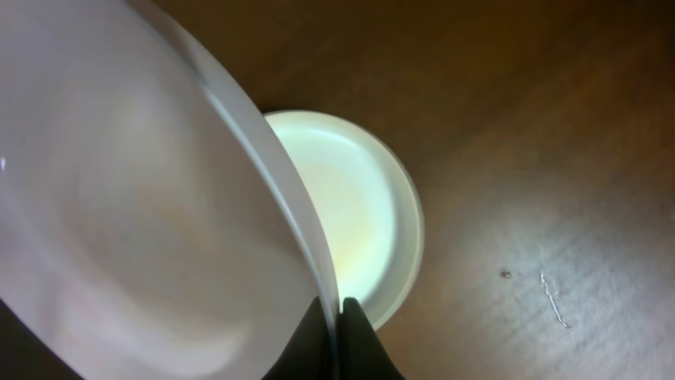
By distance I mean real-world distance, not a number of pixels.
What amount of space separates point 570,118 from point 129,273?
0.336m

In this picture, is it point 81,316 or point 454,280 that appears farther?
point 454,280

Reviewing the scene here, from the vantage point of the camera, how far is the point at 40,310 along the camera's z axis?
0.157 m

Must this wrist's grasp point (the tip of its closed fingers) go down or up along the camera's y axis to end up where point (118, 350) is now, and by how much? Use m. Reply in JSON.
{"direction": "down", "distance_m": 0.039}

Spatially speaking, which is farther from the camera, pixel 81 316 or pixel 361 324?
pixel 81 316

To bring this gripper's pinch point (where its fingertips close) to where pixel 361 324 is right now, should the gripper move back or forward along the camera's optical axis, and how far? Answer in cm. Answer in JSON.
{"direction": "back", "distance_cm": 2.1}

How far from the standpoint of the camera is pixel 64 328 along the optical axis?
15.7cm

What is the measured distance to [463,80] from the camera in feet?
0.948

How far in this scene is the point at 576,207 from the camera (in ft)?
0.956

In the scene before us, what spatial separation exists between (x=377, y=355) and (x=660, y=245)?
14.10 inches

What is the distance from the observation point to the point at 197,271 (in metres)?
0.116

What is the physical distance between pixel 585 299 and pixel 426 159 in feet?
0.600

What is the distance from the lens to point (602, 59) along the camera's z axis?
291 mm

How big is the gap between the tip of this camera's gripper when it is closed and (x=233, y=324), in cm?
4.8

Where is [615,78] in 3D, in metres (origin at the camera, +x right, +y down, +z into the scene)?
(0.242, -0.095, 0.291)

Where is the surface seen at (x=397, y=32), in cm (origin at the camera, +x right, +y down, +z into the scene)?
(5.3, -13.2, 28.8)

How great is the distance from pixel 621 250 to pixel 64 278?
15.39 inches

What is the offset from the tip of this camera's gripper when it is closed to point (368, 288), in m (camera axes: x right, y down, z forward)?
(0.029, 0.048, 0.189)

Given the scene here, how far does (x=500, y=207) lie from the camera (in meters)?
0.289

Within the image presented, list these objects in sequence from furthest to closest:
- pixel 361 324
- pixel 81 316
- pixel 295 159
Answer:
pixel 295 159, pixel 81 316, pixel 361 324

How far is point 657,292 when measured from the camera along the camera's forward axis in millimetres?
292

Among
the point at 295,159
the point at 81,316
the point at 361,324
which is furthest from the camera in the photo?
the point at 295,159

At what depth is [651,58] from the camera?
0.292m

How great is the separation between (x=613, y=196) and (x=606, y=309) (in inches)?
3.83

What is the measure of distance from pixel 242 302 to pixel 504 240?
0.247m

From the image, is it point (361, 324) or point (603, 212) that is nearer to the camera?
point (361, 324)

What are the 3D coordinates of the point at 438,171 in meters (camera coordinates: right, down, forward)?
(0.087, -0.014, 0.288)
